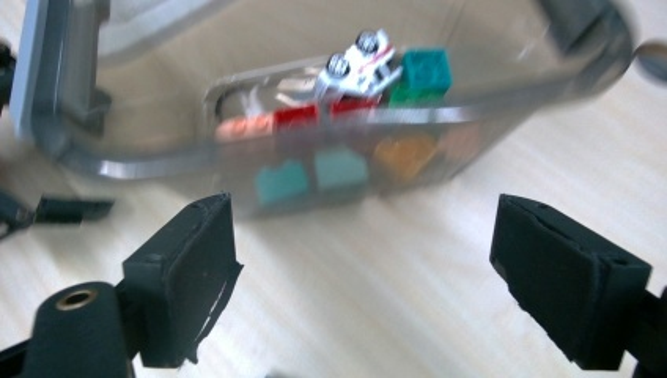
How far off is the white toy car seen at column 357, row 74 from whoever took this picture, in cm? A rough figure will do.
About 24 cm

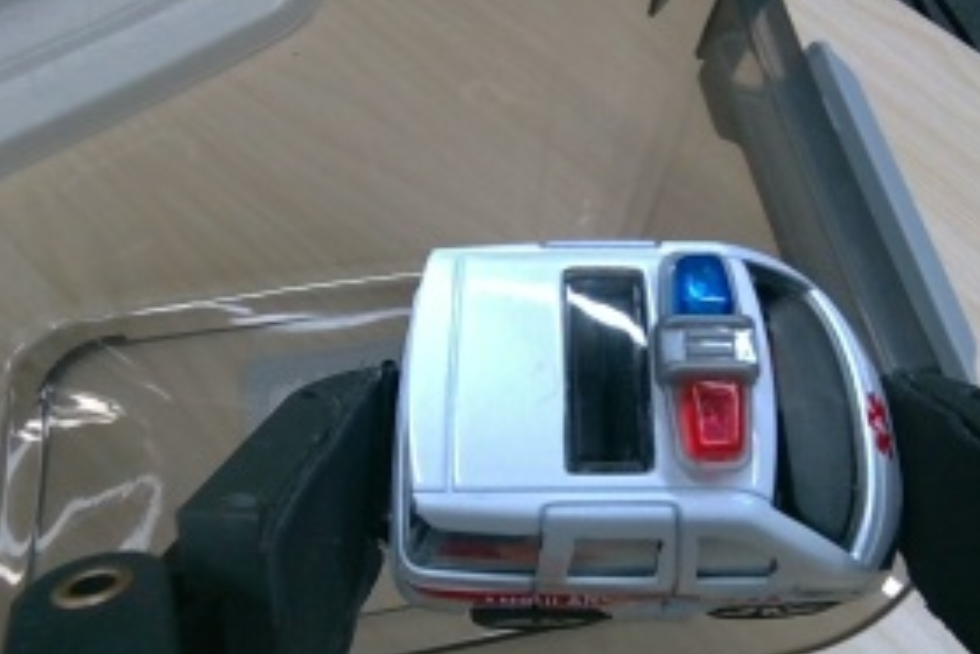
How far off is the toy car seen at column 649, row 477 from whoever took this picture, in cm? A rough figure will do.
About 8 cm

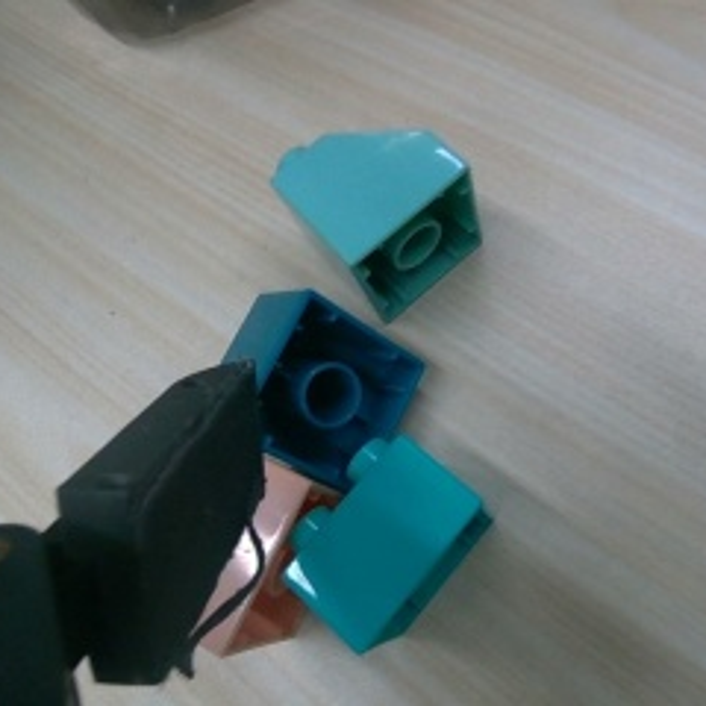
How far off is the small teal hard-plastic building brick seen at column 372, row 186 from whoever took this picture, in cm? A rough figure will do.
About 13 cm

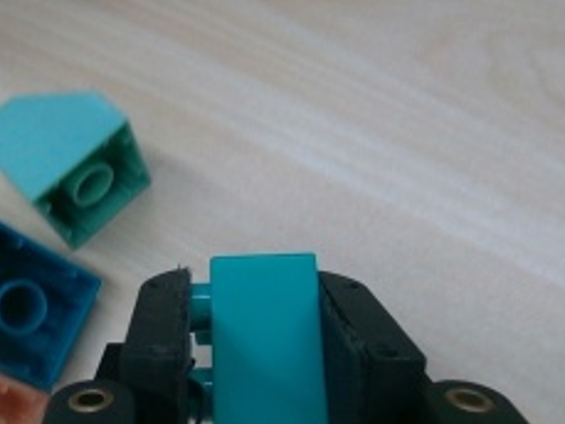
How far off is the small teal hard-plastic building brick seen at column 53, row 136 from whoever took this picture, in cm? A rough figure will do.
About 13 cm

